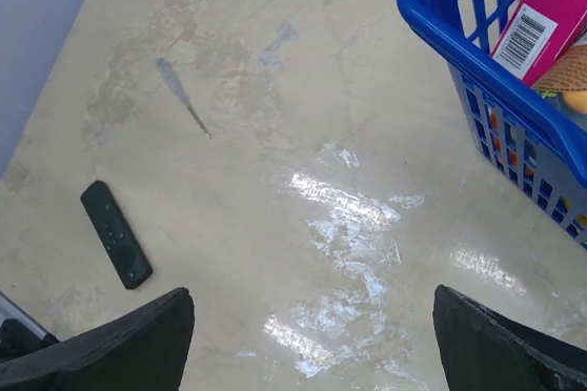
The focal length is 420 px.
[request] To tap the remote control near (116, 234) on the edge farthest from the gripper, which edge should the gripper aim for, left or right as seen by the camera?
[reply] left
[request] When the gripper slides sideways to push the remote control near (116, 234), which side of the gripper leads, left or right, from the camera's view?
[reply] left
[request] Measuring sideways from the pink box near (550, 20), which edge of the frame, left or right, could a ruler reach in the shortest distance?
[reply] right
